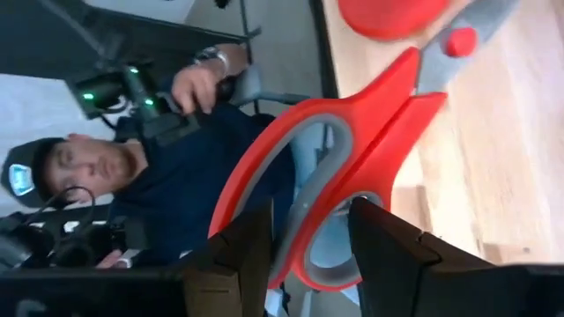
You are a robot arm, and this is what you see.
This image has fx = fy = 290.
Alignment to the scissors, two components please: lateral and vertical. (in cm)
2.1 centimeters right, 3.3 centimeters up.
I want to know how far the scissors is from the camera. (in cm)
About 9.8 centimeters.
